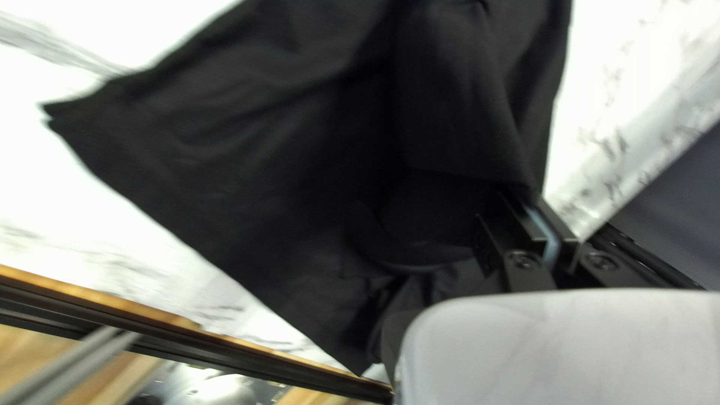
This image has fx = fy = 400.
What is the depth value of point (657, 255)? Report lengths in cm.
63.6
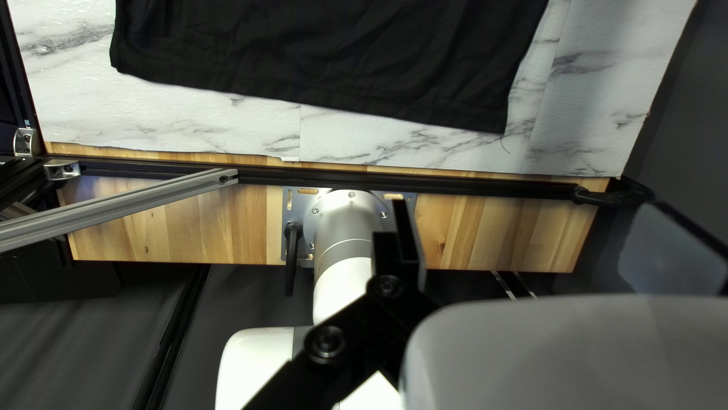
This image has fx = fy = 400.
What is the depth value of point (454, 57)? Report lengths in cm.
47.7
